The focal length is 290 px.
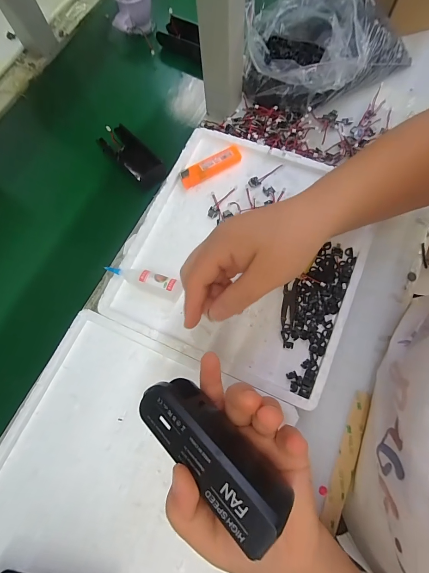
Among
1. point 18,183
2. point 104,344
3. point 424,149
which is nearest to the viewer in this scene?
point 424,149

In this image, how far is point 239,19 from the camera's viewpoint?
332mm

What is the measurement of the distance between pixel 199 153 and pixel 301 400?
316mm

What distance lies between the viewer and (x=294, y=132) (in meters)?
0.386

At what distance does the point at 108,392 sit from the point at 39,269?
0.843 feet

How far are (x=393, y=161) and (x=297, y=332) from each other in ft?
0.579

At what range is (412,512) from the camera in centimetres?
18.4

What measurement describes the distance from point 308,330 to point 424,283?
1067mm

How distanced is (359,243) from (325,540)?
27.1 cm

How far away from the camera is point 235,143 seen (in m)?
0.370

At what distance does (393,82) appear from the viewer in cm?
41.4

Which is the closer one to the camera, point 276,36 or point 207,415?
point 207,415

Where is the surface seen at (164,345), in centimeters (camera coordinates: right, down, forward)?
(-5.3, 6.3, 30.7)

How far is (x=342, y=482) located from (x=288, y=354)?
0.127 meters

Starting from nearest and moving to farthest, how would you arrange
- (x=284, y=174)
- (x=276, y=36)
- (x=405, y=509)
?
(x=405, y=509), (x=284, y=174), (x=276, y=36)

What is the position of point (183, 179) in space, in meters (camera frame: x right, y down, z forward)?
(-0.039, -0.132, 0.358)

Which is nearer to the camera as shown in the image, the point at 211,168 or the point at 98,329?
the point at 98,329

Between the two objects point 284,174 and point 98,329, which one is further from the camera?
point 284,174

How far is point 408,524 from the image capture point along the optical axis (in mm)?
185

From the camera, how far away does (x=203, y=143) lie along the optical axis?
0.378m

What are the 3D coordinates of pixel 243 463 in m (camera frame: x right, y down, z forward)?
(0.017, 0.105, 0.172)

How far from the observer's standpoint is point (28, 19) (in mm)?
450

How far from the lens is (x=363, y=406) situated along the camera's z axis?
0.968ft
